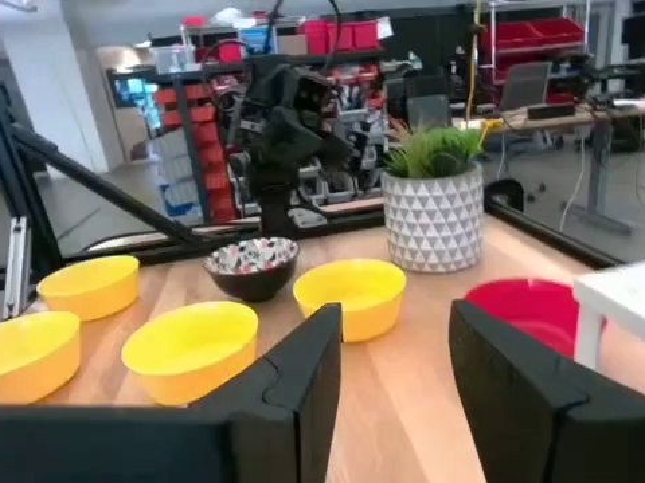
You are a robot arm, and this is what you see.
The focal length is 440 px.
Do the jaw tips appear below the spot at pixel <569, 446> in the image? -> No.
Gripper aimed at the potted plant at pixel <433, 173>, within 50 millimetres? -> No.
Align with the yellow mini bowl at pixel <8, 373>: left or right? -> Left.
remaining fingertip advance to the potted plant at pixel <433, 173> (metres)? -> 0.436 metres.
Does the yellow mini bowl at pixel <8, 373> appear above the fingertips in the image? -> No.
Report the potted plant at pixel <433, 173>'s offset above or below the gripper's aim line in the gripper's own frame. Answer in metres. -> Down by 0.051 metres.
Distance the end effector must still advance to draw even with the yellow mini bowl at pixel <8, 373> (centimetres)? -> 20.8 centimetres.
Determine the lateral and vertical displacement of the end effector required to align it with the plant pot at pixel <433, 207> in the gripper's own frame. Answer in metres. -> Right by 0.088 metres; down by 0.088 metres.
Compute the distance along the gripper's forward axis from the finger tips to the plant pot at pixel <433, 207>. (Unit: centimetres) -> 41.3 centimetres.
